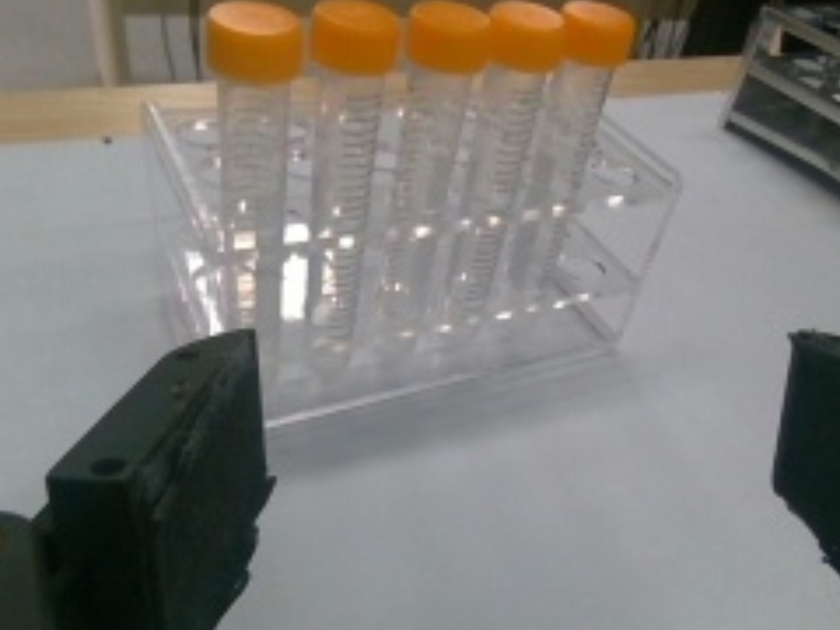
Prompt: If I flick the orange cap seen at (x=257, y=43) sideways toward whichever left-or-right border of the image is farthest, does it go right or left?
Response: Right

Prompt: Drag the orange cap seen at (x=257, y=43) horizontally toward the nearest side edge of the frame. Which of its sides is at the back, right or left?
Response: Right

